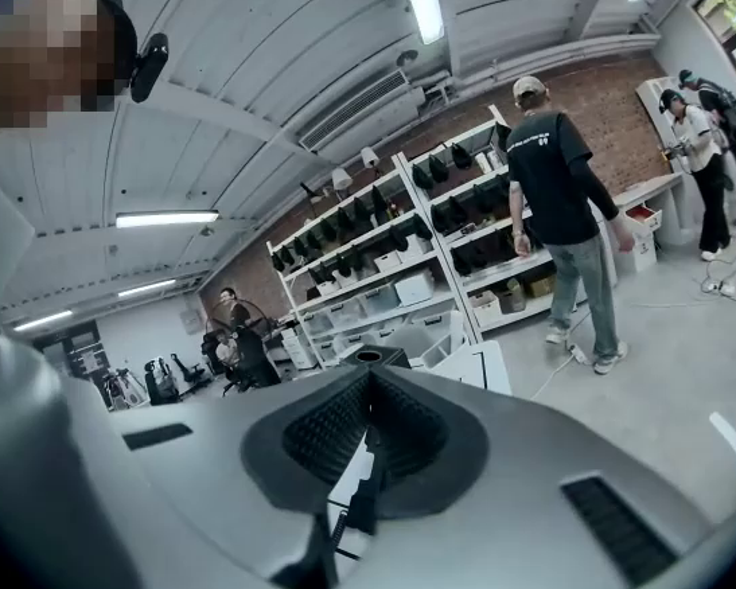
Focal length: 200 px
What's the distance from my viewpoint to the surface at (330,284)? That's 2.492 m.
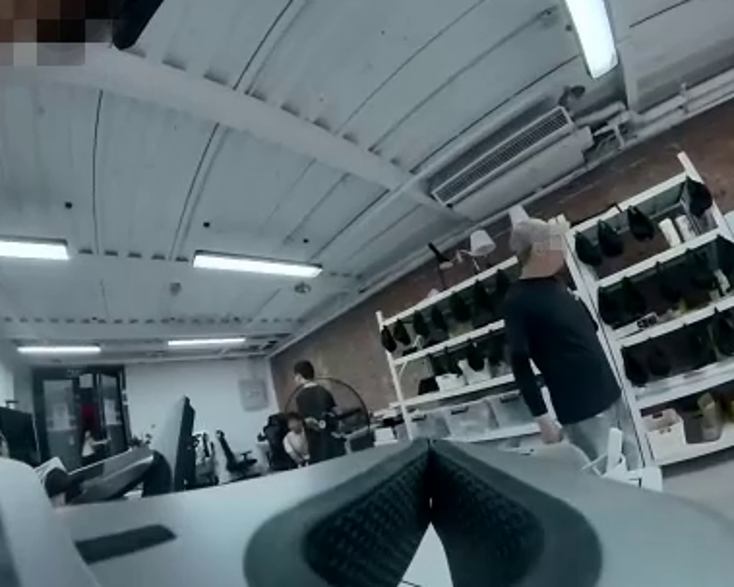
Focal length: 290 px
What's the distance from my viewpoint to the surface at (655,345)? That's 1.336 m.
